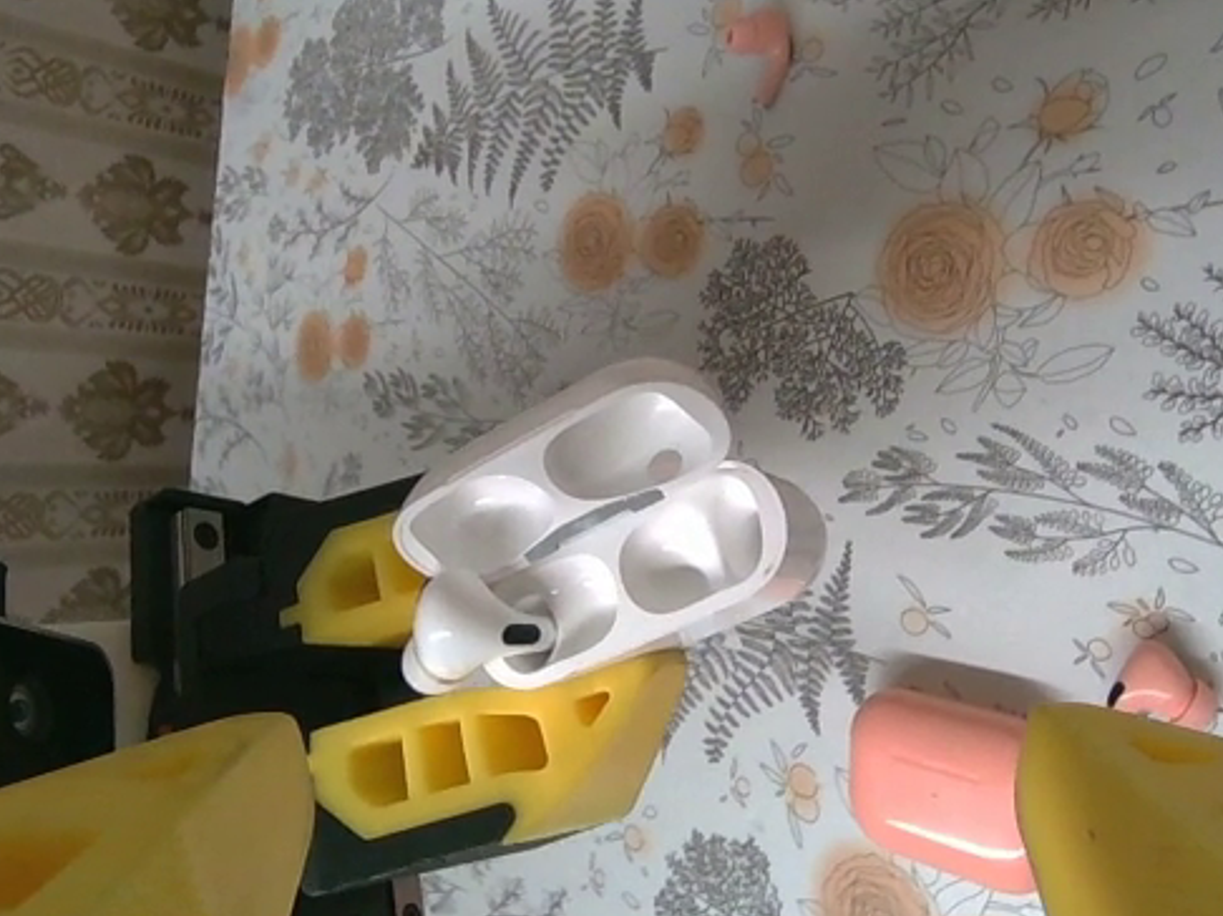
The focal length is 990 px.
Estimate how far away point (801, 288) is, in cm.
32.2
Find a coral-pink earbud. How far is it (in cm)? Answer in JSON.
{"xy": [1156, 683], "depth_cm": 23.1}
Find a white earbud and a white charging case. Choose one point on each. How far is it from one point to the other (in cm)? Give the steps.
White earbud: at (469, 630), depth ≈ 15.5 cm
White charging case: at (685, 544), depth ≈ 15.5 cm
Offset in the image plane ≈ 3.7 cm
Depth offset = 15.5 - 15.5 = 0.0 cm
Straight-line distance = √(offset in the image plane² + depth offset²) = √(3.7² + 0.0²) = 3.7 cm
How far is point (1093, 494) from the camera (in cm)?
25.6
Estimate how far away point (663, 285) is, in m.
0.363
